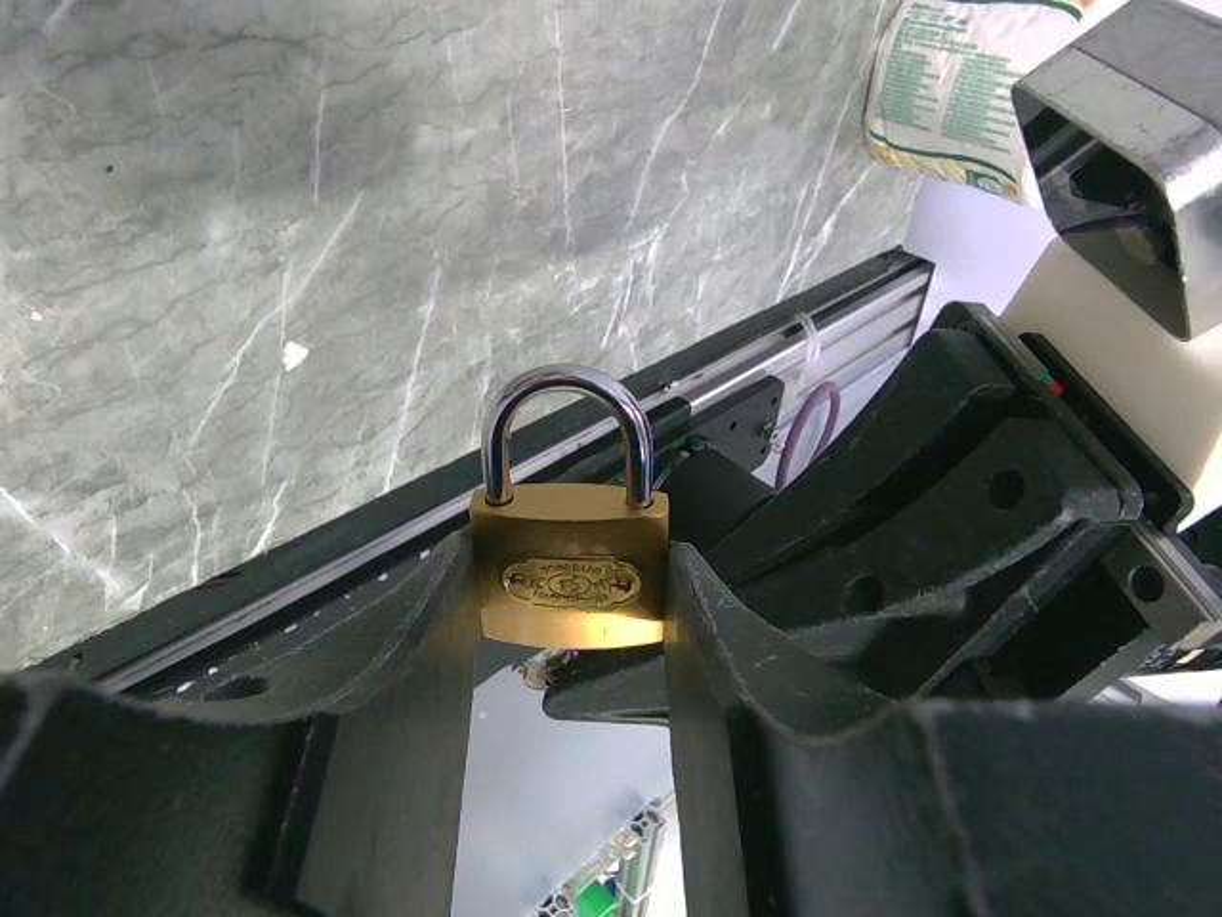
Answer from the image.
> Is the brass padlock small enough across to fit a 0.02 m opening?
nope
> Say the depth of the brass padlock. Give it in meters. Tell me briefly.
The camera depth at the brass padlock is 0.138 m.
